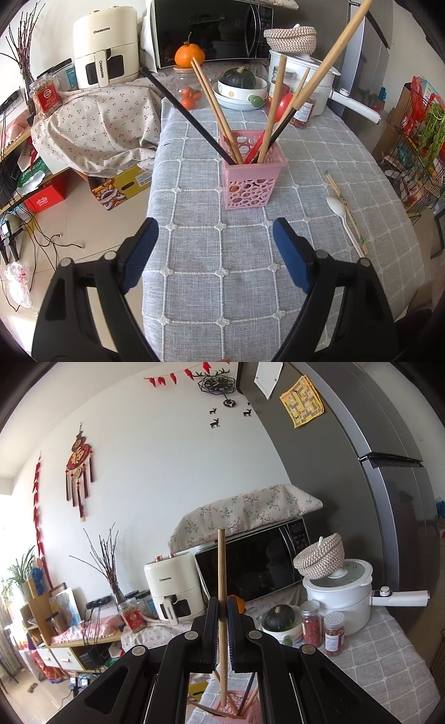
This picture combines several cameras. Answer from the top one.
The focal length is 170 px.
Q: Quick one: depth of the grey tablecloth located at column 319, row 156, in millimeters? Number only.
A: 353
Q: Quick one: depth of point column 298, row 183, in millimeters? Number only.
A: 301
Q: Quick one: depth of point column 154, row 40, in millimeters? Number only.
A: 362
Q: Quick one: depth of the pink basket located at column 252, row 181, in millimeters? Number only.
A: 218
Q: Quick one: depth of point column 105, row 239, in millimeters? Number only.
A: 517
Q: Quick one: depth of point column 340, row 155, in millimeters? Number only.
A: 358
